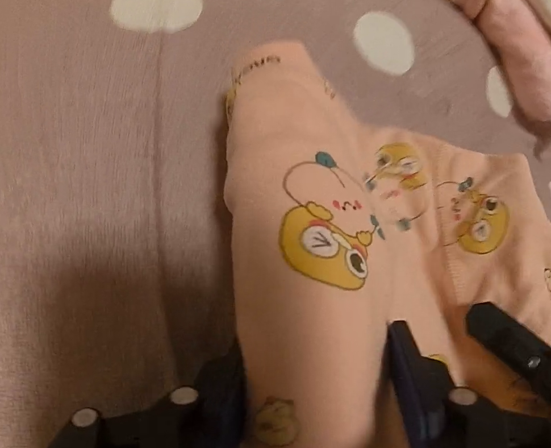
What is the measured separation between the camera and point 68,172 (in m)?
0.128

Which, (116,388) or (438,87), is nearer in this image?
(116,388)

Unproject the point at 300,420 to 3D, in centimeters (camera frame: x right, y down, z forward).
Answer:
(0.5, 5.1, 8.2)

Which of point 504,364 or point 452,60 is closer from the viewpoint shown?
point 504,364

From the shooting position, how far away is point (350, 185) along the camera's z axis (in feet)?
0.409

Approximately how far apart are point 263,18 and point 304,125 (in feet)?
0.479

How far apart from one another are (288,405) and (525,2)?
45.5 centimetres

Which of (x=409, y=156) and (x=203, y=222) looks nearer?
(x=203, y=222)

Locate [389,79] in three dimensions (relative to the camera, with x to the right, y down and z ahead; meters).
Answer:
(0.089, -0.120, 0.259)

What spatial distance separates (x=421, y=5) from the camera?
11.17 inches

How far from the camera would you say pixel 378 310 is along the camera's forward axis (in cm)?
10.5

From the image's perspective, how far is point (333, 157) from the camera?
0.128m

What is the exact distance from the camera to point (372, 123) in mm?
227

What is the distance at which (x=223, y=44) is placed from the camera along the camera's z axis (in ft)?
0.663

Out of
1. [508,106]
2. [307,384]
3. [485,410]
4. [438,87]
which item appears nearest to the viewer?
[485,410]

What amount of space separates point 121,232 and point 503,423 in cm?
13.8

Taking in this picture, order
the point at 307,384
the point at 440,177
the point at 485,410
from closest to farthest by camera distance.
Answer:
the point at 485,410 → the point at 307,384 → the point at 440,177

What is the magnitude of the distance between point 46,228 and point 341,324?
115mm

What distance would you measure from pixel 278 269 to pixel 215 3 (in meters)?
0.206

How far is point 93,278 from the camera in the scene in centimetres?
11.7

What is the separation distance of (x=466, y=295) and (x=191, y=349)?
0.127 meters

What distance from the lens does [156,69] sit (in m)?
0.175

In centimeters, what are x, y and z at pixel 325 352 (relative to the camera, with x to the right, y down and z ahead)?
(1.3, 3.4, 8.8)
